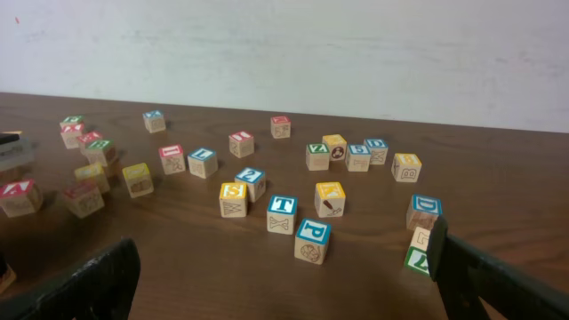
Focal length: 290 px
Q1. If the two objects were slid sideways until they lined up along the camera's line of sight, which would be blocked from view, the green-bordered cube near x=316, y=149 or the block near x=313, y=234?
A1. The green-bordered cube

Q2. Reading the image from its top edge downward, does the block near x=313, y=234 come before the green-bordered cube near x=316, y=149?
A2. No

